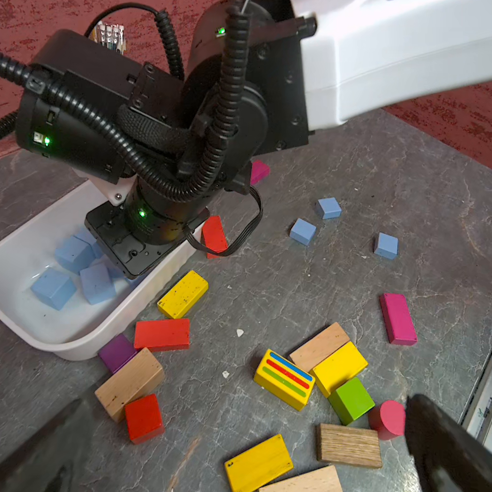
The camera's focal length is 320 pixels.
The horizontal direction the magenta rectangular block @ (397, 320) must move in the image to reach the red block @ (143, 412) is left.
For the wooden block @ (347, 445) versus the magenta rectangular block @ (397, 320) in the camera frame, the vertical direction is down.
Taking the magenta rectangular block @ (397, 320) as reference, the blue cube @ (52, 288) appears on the left side in the photo.
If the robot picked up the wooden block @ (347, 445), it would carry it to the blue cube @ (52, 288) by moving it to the left in the frame.
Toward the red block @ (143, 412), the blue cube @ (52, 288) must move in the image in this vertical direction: down.
